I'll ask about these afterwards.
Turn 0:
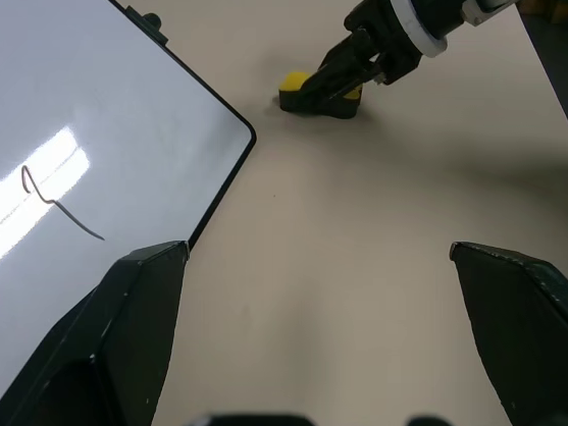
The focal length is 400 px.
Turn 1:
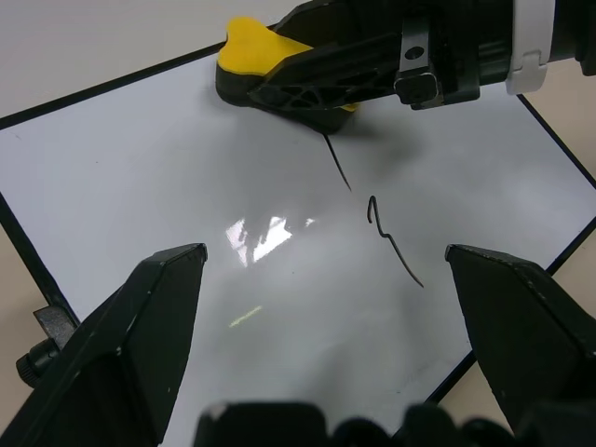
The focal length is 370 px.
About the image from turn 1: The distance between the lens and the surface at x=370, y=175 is 199 mm.
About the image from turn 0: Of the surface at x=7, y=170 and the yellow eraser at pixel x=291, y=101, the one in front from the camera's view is the surface at x=7, y=170.
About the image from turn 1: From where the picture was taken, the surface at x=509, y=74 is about 138 mm away.
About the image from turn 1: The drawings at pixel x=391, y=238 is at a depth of 187 mm.
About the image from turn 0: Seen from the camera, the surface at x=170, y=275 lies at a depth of 91 mm.
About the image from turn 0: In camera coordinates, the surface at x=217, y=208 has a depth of 281 mm.
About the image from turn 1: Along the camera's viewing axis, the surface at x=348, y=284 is 175 mm out.
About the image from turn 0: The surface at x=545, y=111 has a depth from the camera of 353 mm.
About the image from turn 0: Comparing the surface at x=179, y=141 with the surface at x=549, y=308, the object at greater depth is the surface at x=179, y=141.
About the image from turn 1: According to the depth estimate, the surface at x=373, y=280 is 178 mm from the camera.
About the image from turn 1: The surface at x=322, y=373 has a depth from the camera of 158 mm.
